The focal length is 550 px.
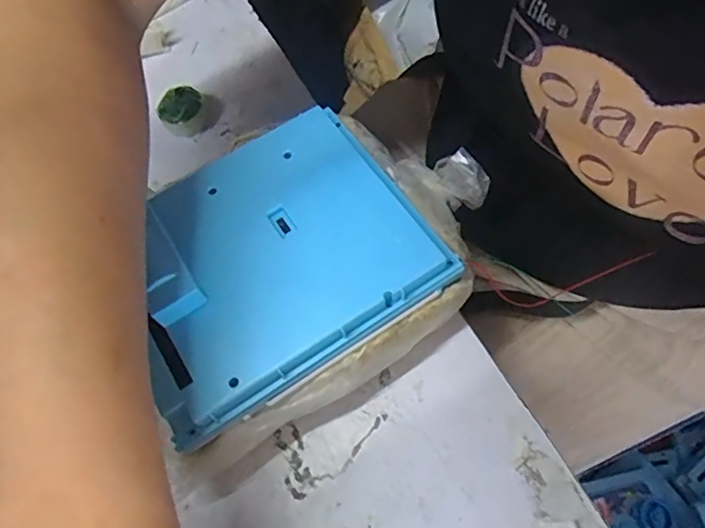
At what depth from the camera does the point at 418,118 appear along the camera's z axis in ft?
1.458

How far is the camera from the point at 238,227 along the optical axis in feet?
0.922

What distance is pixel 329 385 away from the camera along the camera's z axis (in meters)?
0.267

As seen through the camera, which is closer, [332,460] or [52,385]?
[52,385]

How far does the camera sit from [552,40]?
0.655ft

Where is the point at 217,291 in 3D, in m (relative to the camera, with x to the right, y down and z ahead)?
(-0.066, 0.013, 0.266)

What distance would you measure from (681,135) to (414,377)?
0.172 m

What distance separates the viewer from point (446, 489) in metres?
0.276

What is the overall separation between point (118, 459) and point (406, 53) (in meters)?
0.538

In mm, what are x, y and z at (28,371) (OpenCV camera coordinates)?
(-103, 34, 172)

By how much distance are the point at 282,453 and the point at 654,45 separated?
0.804 feet

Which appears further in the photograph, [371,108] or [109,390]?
[371,108]

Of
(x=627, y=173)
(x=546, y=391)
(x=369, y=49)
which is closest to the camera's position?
(x=627, y=173)

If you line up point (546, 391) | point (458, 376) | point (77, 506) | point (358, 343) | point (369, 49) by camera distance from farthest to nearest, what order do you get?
point (369, 49), point (546, 391), point (458, 376), point (358, 343), point (77, 506)

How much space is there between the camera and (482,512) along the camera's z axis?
0.886 feet

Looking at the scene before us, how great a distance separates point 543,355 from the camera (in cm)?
38.9

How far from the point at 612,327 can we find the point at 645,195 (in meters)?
0.166

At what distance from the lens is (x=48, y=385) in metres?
0.173

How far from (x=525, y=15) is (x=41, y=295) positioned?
196 millimetres

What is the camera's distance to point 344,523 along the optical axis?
27.3 cm

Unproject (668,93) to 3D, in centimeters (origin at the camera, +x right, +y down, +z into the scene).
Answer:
(10.8, -5.9, 18.7)

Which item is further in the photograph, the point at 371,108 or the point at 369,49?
the point at 369,49

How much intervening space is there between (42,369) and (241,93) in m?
0.275
